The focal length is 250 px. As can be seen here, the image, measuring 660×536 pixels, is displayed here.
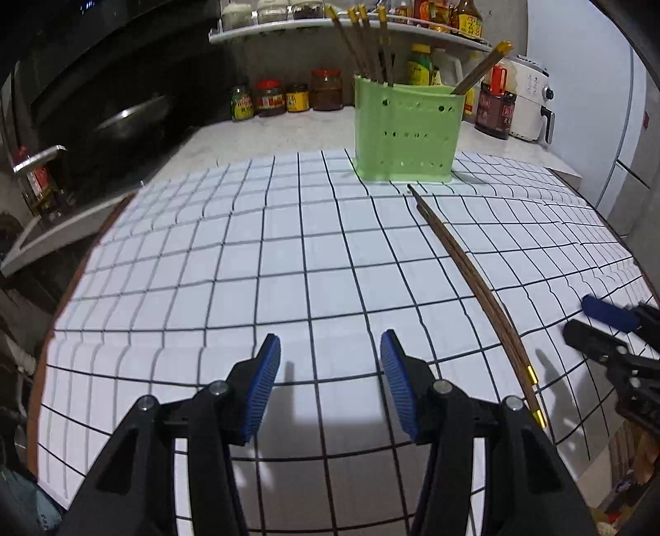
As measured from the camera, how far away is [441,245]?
0.23 meters

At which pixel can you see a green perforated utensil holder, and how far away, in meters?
(404, 132), 0.265 meters

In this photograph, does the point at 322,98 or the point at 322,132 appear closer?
the point at 322,132

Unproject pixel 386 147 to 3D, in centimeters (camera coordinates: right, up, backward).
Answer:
(7.2, 16.3, -28.4)

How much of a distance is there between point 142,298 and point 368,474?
0.773 feet

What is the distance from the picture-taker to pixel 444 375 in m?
0.15

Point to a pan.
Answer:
[127,120]

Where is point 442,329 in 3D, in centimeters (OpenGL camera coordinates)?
(8.3, -3.8, -16.9)

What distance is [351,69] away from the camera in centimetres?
58.2

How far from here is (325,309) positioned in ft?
0.61

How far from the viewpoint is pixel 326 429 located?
0.13 meters

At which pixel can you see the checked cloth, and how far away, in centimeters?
(247, 256), 22.4 centimeters

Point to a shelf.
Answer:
(300,24)

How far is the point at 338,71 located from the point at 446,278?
0.69 m

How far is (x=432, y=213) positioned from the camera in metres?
0.25

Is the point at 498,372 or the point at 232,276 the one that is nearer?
the point at 498,372

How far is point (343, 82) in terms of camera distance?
0.61 m

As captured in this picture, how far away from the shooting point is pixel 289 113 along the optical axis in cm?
63.8

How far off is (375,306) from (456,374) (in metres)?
0.08

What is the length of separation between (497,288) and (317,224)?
18.3cm

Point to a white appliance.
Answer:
(532,103)

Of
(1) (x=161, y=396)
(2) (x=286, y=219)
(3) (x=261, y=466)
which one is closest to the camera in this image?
(3) (x=261, y=466)
